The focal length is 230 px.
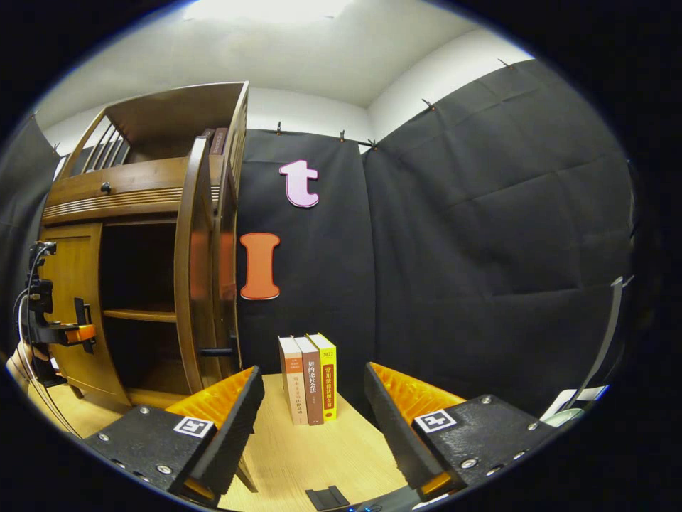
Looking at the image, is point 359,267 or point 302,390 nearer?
point 302,390

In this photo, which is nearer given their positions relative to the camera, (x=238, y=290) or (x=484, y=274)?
(x=484, y=274)

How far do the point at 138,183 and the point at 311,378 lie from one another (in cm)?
65.3

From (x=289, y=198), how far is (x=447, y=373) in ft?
3.655

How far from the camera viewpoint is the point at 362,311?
107.4 centimetres

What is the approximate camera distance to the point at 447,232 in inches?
32.34

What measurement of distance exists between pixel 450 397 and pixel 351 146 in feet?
4.900

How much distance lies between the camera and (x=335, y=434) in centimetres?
41.7

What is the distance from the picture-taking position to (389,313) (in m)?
1.040

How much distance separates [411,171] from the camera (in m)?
1.002

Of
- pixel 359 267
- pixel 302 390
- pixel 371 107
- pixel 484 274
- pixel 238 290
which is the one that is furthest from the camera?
pixel 371 107

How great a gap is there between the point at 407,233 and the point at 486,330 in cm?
59.4

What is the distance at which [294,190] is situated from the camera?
3.523 ft

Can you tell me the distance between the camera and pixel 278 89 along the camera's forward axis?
1.937 meters

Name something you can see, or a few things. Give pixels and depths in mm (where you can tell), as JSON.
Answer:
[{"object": "black cloth wall", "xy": [492, 235], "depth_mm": 642}, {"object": "cabinet", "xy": [137, 184], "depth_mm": 326}, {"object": "light wooden tabletop", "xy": [307, 455]}]

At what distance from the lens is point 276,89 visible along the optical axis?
1.930m

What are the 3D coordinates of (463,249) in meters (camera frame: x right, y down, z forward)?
(0.450, -0.030, 0.748)

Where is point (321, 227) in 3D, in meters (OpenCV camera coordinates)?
(-0.092, -0.153, 1.086)
